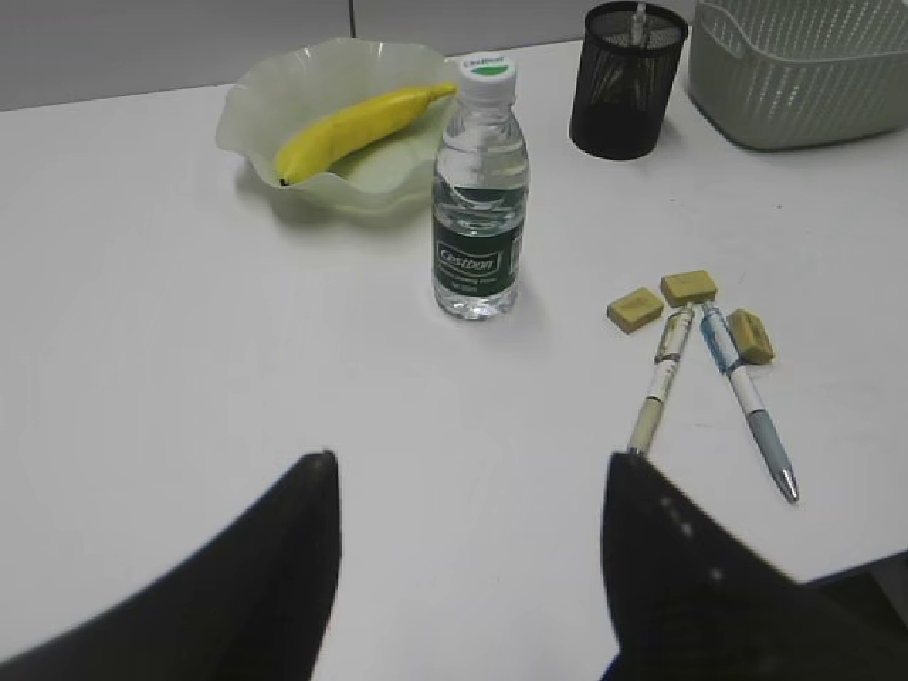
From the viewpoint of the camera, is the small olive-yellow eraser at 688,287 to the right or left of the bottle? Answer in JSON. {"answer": "right"}
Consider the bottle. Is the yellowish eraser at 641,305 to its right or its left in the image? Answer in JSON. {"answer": "right"}
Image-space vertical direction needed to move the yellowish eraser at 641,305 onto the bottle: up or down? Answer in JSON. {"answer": "up"}
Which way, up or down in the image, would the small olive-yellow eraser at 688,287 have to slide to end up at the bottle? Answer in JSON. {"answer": "up"}
